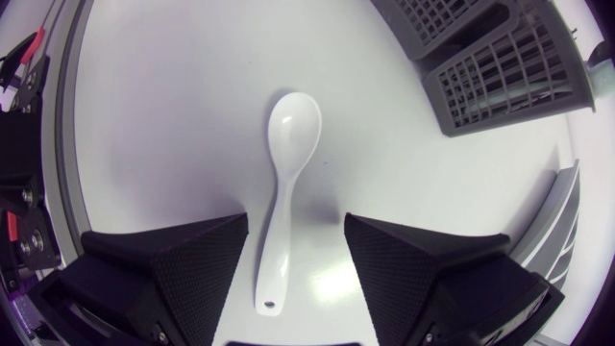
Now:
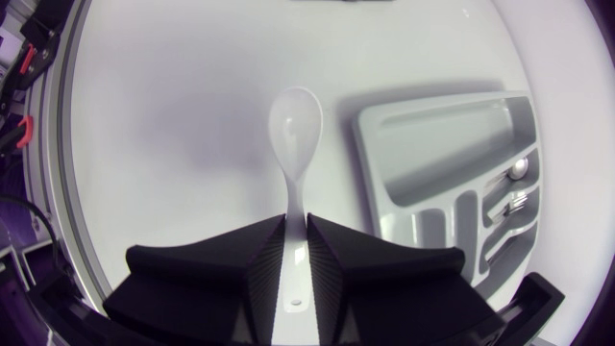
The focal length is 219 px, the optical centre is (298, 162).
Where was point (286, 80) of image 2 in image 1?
hidden
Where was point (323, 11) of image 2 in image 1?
[471, 148]
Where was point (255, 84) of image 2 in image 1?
hidden
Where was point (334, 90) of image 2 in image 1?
hidden
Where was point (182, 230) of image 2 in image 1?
out of view
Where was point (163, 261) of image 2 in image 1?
on the gripper
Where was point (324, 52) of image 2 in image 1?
[473, 214]
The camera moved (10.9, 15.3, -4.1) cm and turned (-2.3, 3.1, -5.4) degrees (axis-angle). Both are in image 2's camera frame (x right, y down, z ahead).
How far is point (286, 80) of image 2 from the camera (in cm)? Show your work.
In image 1: hidden, so can't triangulate
Estimated depth ≈ 17.8 cm
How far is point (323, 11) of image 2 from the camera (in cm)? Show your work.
In image 1: (471, 148)
Lens distortion: too large to triangulate
Estimated depth ≈ 18.7 cm
